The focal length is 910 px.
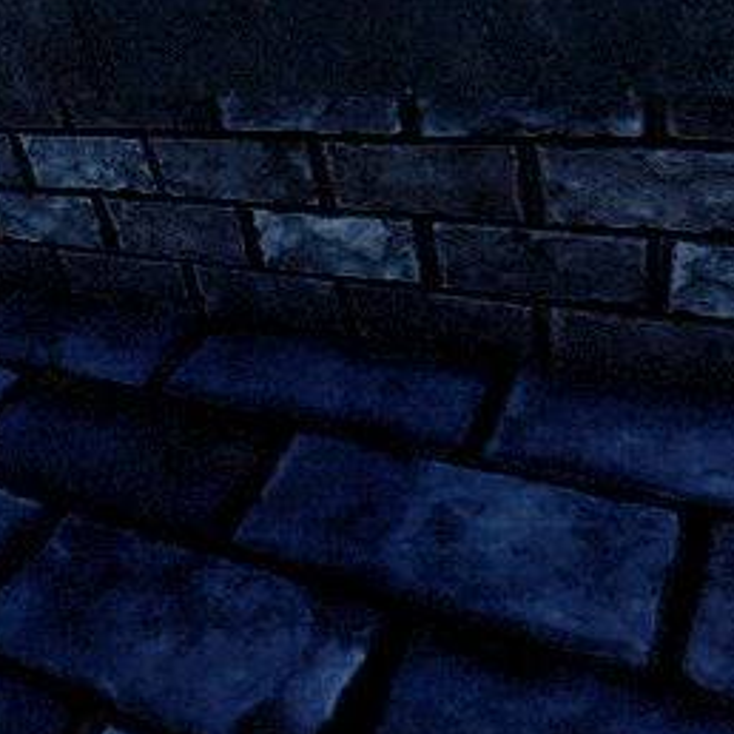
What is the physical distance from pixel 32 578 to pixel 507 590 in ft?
2.36

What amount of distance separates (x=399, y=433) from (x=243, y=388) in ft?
1.05

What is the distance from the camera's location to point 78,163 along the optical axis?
1847 millimetres

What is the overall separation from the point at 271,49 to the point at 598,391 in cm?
80

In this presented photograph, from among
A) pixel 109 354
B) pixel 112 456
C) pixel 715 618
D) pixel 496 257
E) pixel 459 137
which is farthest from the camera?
pixel 109 354

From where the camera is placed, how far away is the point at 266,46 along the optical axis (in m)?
1.47

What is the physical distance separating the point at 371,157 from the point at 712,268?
56cm

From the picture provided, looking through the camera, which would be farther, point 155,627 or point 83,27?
point 83,27

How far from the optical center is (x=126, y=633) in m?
1.36

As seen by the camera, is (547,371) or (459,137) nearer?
(459,137)

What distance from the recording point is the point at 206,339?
6.18 ft

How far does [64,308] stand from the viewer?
6.87 feet

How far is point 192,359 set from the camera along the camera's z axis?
1.83 m

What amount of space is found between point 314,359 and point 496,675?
0.70m

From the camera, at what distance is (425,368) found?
1.71m

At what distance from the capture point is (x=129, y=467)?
5.43 feet

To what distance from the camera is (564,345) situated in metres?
1.64

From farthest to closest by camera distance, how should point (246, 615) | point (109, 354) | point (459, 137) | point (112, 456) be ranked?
point (109, 354) > point (112, 456) > point (459, 137) > point (246, 615)

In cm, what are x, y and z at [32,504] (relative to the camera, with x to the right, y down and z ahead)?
(-58, 23, 158)

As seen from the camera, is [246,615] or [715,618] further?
[246,615]

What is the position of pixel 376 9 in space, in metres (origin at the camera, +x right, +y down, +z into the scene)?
(0.02, -0.56, 1.35)

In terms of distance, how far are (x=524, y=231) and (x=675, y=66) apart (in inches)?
14.5

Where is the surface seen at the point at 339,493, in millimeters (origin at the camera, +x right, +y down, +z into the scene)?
(-52, 187, 1513)
